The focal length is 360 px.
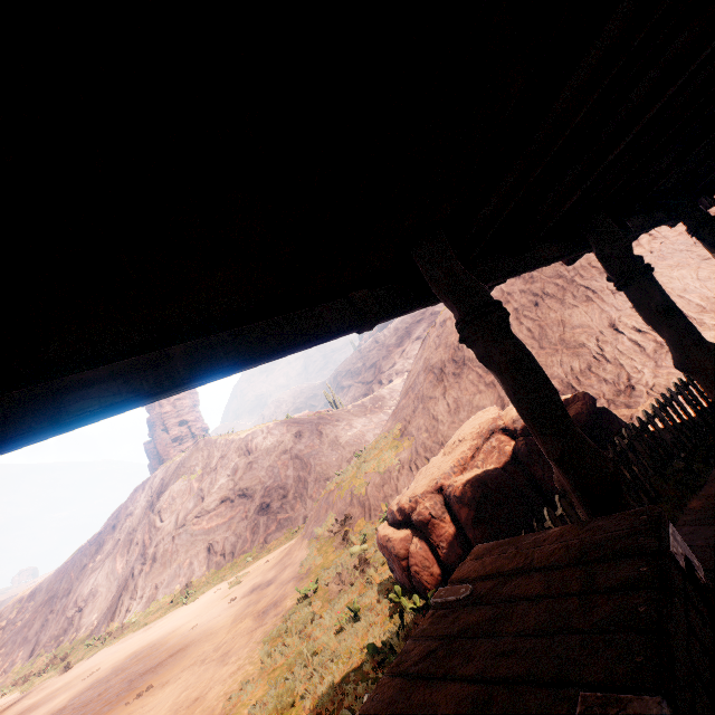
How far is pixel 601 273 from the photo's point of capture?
487 inches

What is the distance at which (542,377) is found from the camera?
2.24 m

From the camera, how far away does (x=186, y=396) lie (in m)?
67.8

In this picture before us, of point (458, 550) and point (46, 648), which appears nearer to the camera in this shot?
point (458, 550)

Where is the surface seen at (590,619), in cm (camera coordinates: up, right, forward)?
(-82, 73, 112)

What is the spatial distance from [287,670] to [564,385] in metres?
10.4

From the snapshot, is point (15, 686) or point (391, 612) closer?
point (391, 612)

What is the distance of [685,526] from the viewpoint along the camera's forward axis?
8.89ft

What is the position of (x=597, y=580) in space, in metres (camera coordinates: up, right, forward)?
(-0.79, 0.85, 1.27)

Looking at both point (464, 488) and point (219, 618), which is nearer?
point (464, 488)

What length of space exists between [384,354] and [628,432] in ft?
182

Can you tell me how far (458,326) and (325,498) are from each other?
16.9 m

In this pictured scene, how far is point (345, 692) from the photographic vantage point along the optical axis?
445 centimetres

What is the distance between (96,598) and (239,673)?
132 feet

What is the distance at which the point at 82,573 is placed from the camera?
4116cm

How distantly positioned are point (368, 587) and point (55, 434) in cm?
781

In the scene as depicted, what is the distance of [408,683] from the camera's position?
129 centimetres

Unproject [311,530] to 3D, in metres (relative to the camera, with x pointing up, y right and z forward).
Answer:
(-8.28, -2.22, 17.14)

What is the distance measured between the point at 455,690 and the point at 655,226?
6.44 meters

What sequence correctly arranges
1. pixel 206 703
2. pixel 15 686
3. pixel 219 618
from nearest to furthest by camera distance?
pixel 206 703, pixel 219 618, pixel 15 686

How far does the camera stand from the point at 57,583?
143ft

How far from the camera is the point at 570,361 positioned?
11742 millimetres

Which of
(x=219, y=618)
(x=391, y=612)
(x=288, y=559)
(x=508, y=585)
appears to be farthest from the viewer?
(x=288, y=559)
